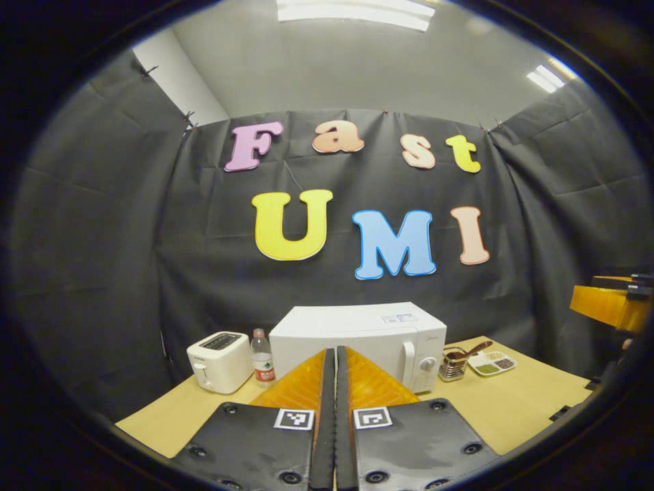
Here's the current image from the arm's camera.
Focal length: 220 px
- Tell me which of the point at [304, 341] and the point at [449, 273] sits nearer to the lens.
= point at [304, 341]
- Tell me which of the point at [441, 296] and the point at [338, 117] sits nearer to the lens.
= point at [441, 296]
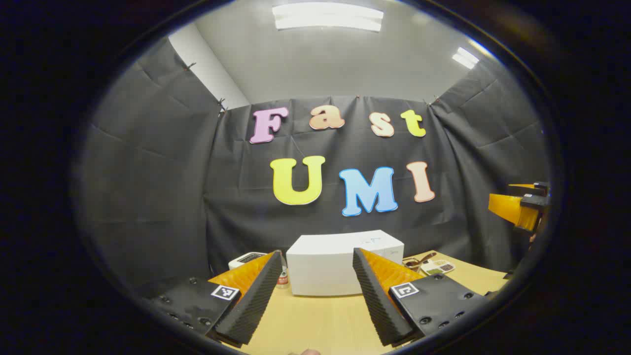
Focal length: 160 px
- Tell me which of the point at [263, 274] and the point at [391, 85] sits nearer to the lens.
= point at [263, 274]
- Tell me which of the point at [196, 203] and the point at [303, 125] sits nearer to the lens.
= point at [196, 203]
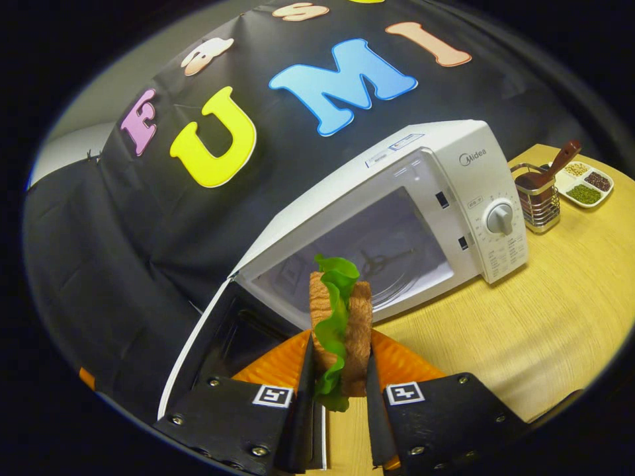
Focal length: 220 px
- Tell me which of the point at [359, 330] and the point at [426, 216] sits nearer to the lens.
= point at [359, 330]
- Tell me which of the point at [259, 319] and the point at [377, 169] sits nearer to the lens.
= point at [377, 169]
